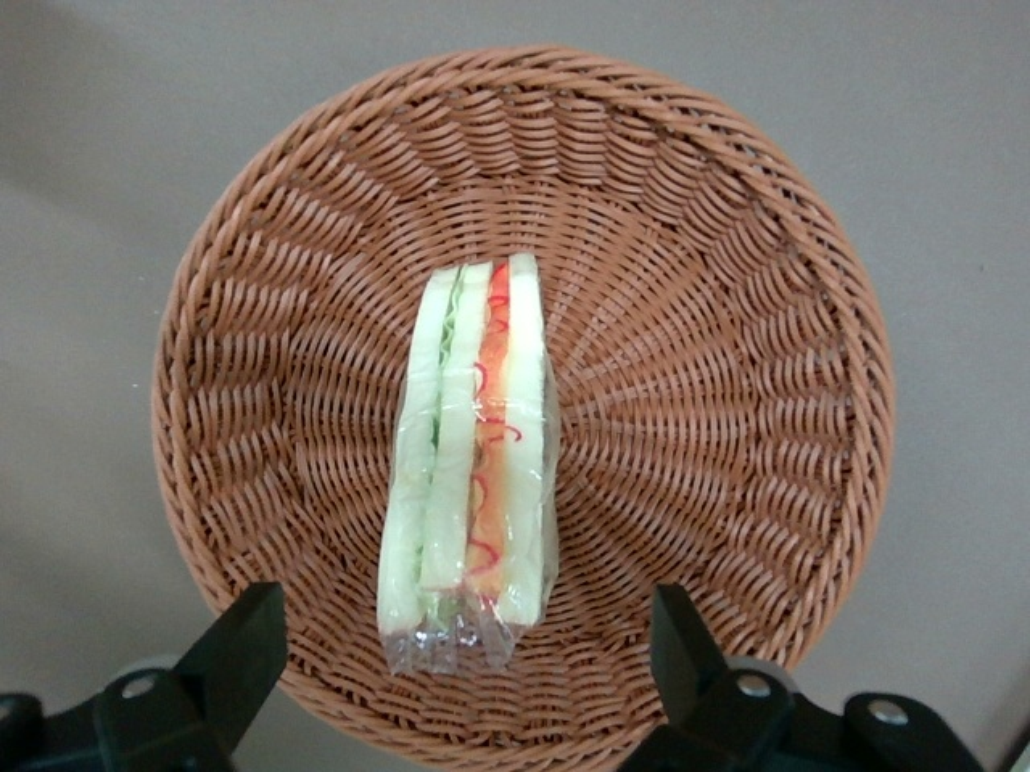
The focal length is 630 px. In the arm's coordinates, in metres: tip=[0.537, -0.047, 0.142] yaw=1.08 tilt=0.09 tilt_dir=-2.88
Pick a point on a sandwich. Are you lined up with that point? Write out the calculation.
Sandwich: at (470, 459)
Where the gripper would land: (480, 570)
Offset right in the picture ≈ -0.006 m
Offset up in the picture ≈ 0.028 m
Picture right, in the arm's axes = (cos(yaw), sin(yaw)) = (cos(1.08), sin(1.08)) = (0.471, 0.882)
Picture up, in the arm's axes = (-sin(yaw), cos(yaw)) = (-0.882, 0.471)
Move = offset right · picture right + offset up · picture up = -0.006 · (0.471, 0.882) + 0.028 · (-0.882, 0.471) = (-0.028, 0.008) m
Target = tip + move = (0.537, -0.047) + (-0.028, 0.008) = (0.509, -0.039) m
Length of the move = √((-0.028)² + 0.008²) = 0.029 m
Lined up (within 0.02 m)? 0.029 ≥ 0.02, so no
